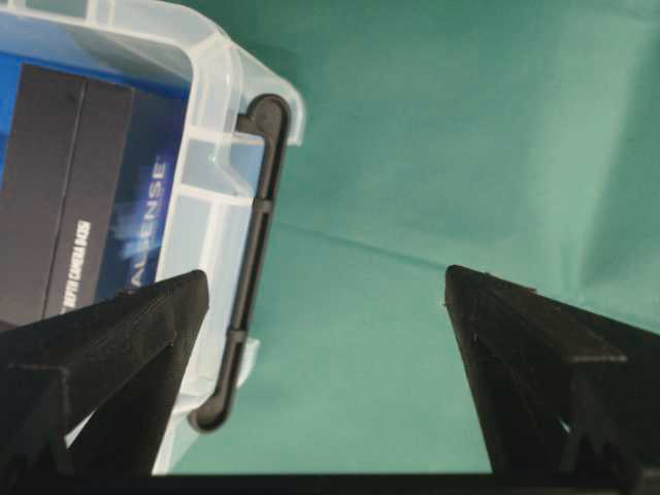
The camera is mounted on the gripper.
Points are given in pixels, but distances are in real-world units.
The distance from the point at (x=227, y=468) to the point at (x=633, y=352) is 36.0cm.
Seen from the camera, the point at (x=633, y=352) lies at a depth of 10.3cm.
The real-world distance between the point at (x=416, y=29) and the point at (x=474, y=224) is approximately 11.4cm.
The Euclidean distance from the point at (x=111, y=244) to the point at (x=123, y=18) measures 10.1cm.
